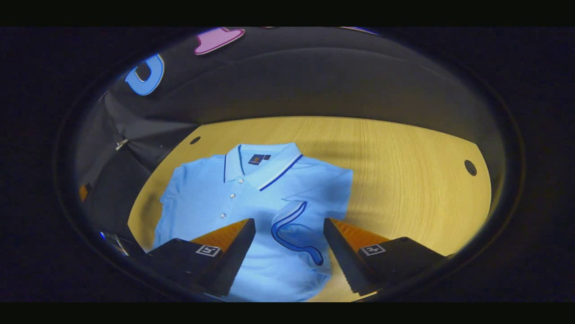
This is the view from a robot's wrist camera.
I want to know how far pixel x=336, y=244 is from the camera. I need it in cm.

about 10.5 cm

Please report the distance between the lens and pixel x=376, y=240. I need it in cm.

about 8.0 cm

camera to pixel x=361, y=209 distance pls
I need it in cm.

about 16.5 cm

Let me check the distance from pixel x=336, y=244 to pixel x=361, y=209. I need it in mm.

about 86 mm

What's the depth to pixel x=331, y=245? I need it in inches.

about 4.5 in

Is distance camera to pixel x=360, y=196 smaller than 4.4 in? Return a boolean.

false

